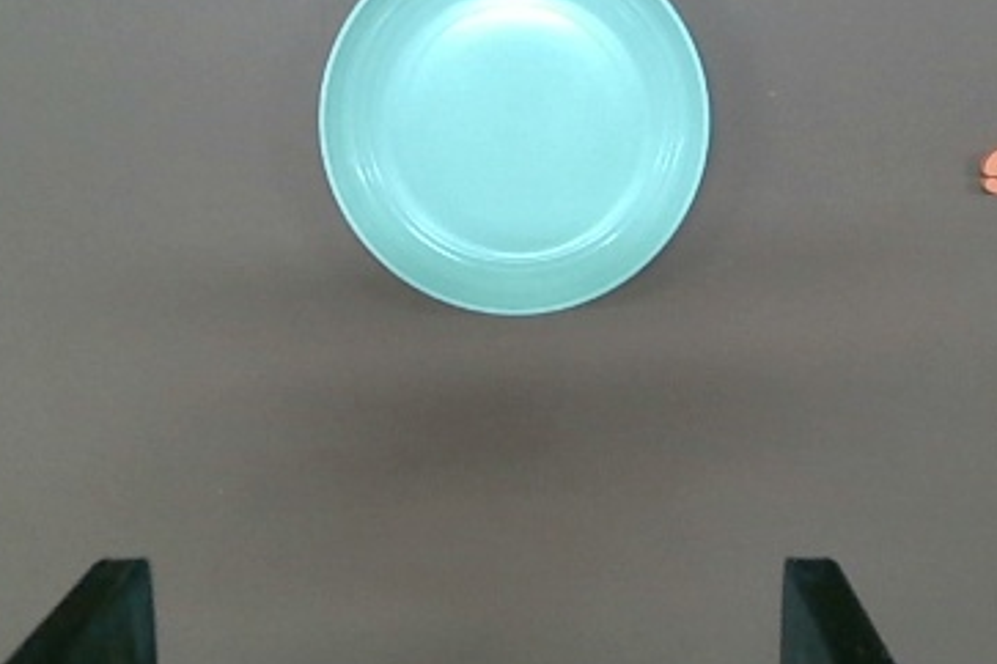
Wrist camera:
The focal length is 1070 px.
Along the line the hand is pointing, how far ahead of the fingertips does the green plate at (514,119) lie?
Approximately 0.399m.

